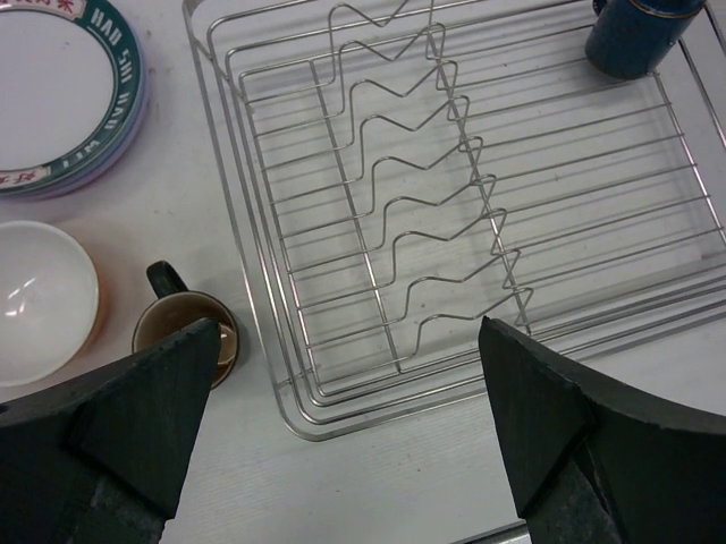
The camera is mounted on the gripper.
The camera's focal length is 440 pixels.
closest to claw, the blue mug or the bowl seen at (49, 278) = bowl
